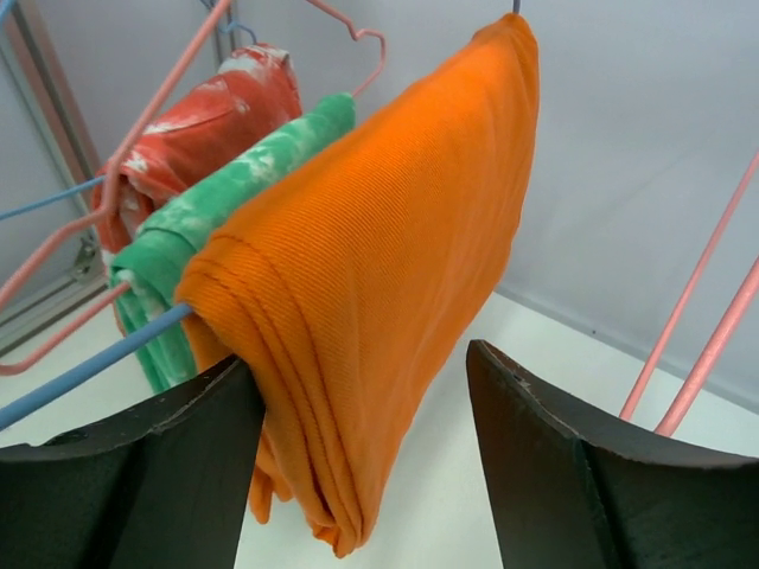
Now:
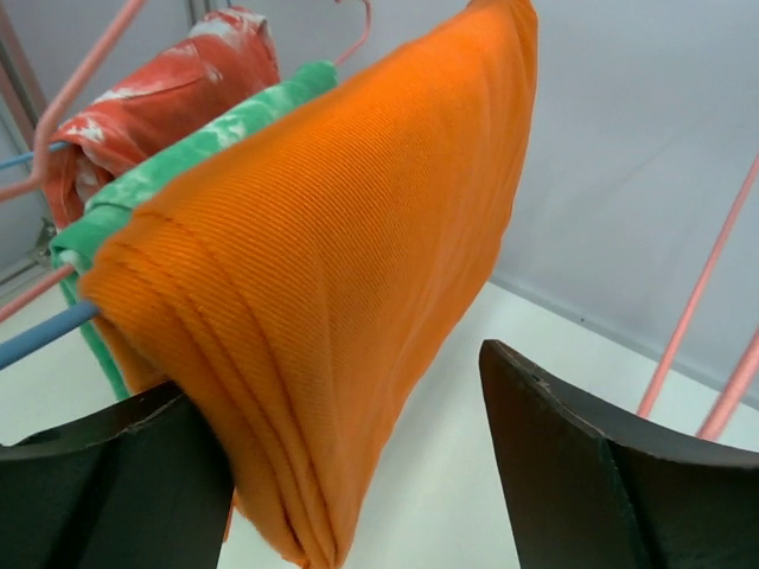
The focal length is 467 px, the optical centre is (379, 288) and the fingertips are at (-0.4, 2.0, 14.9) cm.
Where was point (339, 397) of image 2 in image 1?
[365, 383]
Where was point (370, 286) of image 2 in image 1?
[391, 289]
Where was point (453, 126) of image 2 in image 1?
[461, 151]
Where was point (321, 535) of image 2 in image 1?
[349, 504]
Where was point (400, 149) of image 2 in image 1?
[415, 176]
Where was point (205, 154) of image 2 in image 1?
[240, 183]
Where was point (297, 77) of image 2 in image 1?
[318, 109]
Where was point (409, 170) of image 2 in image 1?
[423, 191]
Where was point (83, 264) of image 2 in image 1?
[138, 282]
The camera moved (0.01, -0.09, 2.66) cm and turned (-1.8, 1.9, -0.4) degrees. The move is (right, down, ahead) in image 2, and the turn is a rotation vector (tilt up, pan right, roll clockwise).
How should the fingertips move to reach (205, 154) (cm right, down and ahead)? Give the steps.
Same point in image 1: (240, 183)
Lens distortion: small
Corrected for the turn = (240, 183) rotated by (1.8, -1.9, 0.4) degrees = (223, 165)
Parallax in x = 223 − 205 = 18 px
Pixels from centre = 223 − 379 = -156 px
Depth = (focal length × move right − pixels from centre × move ahead) ÷ parallax = (467 × 0.01 − (-156) × 2.66) ÷ 18 = (4.67 − (-414.96)) ÷ 18 = 419.63 ÷ 18 = 23.3 cm
Right of the camera = (x − centre x) × depth ÷ focal length = (205 − 379) × 23.3 ÷ 467 = -8.7 cm
Down from the camera = (y − centre y) × depth ÷ focal length = (154 − 288) × 23.3 ÷ 467 = -6.7 cm
From the fingertips = (right, down, depth) − fingertips = (-8.7, -6.7, 23.3) − (-0.4, 2.0, 14.9) = (-8.3, -8.7, 8.4) cm
Is that point where the fingertips would close? no
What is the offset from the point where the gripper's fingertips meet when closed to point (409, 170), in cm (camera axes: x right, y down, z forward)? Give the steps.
Same point in image 1: (423, 191)
Lens distortion: too large to triangulate
Depth by eye ≈ 14.3 cm
Right of the camera = (x − centre x) × depth ÷ focal length = (409 − 379) × 14.3 ÷ 467 = 0.9 cm
Down from the camera = (y − centre y) × depth ÷ focal length = (170 − 288) × 14.3 ÷ 467 = -3.6 cm
From the fingertips = (right, down, depth) − fingertips = (0.9, -3.6, 14.3) − (-0.4, 2.0, 14.9) = (1.3, -5.6, -0.6) cm
Is that point where the fingertips would close? no
